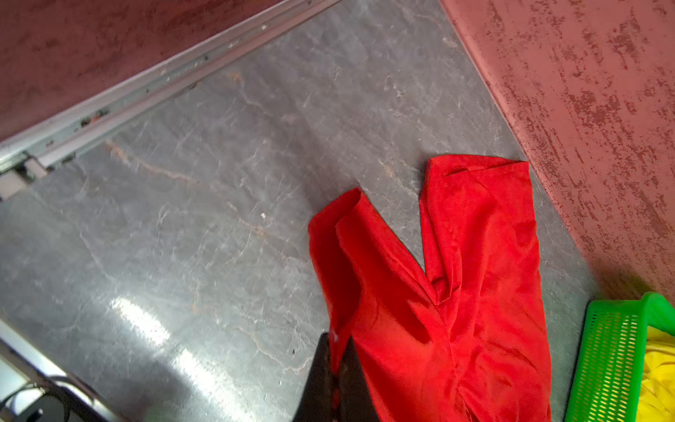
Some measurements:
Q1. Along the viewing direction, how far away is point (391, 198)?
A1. About 36.9 cm.

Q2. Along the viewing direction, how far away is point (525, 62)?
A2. About 44.2 cm.

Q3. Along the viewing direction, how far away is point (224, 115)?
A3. About 28.7 cm.

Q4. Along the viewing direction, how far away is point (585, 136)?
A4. About 44.4 cm.

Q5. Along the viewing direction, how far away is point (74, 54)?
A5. About 22.6 cm.

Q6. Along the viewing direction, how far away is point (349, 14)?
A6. About 36.9 cm.

